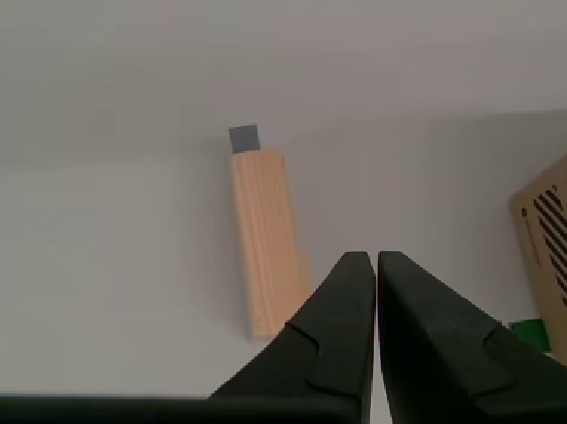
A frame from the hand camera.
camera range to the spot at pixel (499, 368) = 6 centimeters
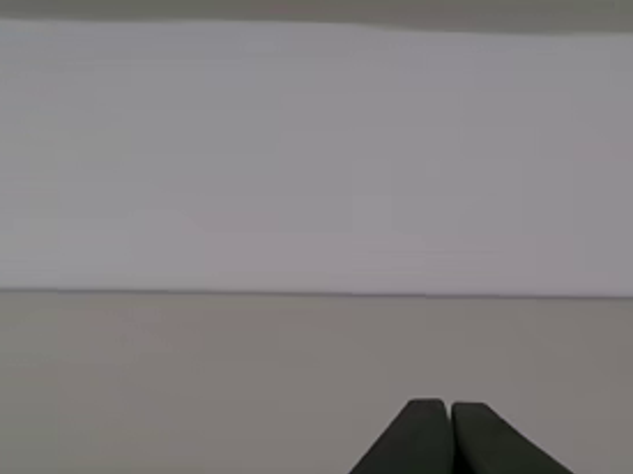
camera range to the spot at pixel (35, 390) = 67 centimeters
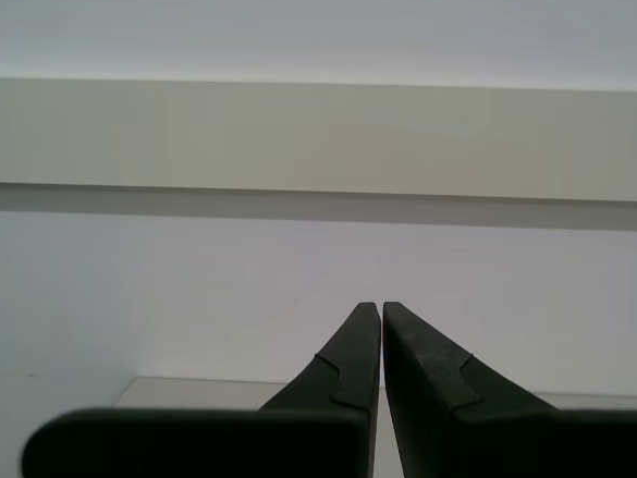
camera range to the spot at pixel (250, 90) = 46 centimeters
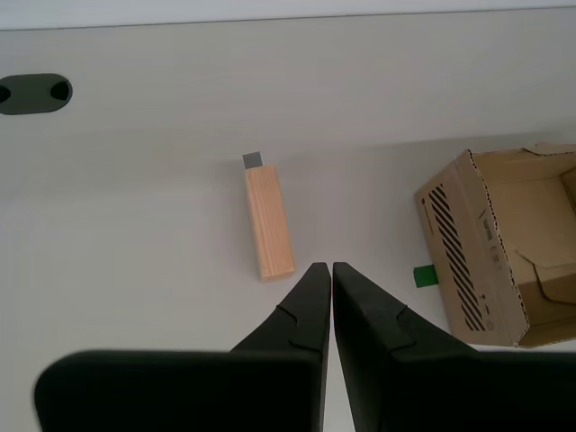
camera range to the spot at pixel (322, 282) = 9 centimeters
